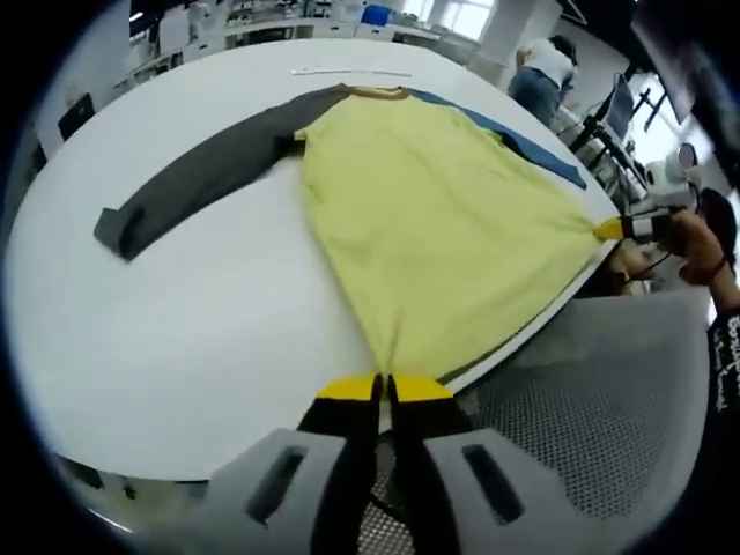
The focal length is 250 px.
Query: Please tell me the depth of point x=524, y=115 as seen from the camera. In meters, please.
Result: About 0.538m
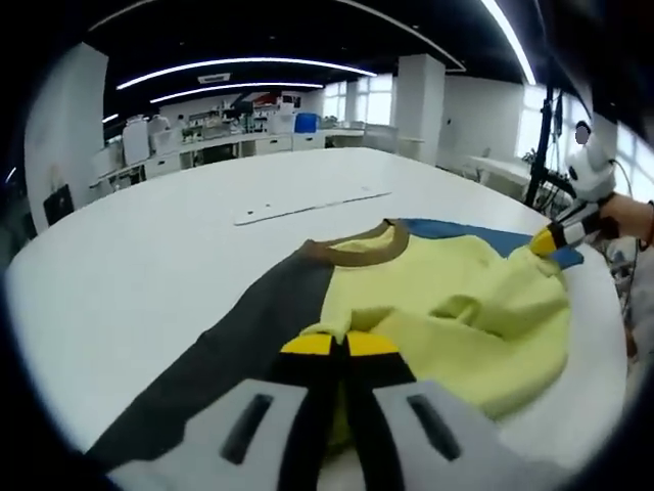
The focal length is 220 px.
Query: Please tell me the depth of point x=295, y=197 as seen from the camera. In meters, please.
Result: About 0.377m
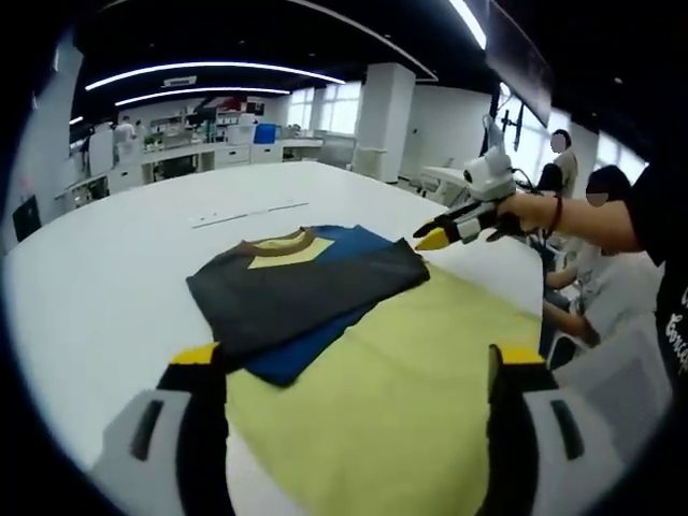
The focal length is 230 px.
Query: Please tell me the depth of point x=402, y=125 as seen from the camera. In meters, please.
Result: About 3.998m
